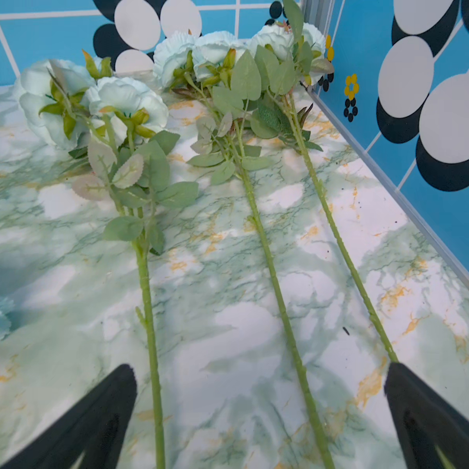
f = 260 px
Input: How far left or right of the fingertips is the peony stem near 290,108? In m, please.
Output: 0.041 m right
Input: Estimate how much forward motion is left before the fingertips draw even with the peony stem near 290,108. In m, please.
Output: 0.286 m
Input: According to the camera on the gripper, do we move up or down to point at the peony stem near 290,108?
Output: up
